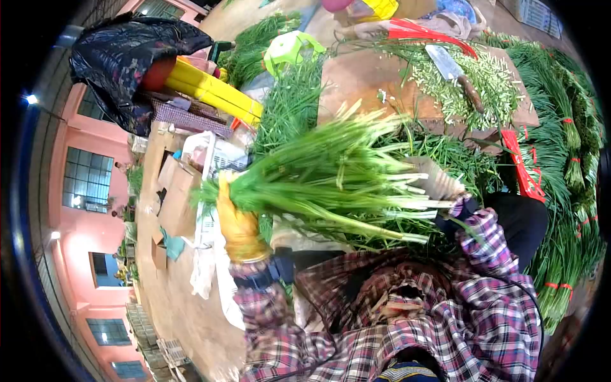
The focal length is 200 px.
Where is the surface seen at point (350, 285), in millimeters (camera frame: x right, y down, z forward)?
(78, 203, 388)

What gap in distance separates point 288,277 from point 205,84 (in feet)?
3.069

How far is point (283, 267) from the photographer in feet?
1.011

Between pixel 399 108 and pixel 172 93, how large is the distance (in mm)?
951

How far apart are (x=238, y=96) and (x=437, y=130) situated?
0.947 meters

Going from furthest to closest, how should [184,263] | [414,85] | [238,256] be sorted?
[184,263] → [414,85] → [238,256]

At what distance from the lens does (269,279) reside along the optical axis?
0.950ft

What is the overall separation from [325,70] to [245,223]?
650 millimetres

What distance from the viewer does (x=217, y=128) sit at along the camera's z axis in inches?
33.07

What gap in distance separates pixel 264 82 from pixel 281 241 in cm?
133.6

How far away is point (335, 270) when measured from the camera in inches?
16.59

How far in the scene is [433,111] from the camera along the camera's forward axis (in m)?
0.439

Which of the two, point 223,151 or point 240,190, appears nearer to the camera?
point 240,190

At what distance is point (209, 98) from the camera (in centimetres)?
80.8

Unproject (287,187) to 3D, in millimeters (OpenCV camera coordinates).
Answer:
(-37, -7, 258)

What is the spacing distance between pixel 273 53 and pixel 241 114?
429mm

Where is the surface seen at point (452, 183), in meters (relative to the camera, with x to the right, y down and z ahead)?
(0.232, -0.017, 0.272)

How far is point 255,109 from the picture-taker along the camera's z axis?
3.459 feet

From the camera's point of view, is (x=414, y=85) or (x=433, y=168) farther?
(x=414, y=85)

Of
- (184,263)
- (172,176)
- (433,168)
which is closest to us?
(433,168)

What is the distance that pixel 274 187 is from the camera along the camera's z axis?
26.0 centimetres

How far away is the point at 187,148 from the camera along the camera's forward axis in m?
1.077

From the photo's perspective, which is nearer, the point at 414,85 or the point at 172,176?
the point at 414,85
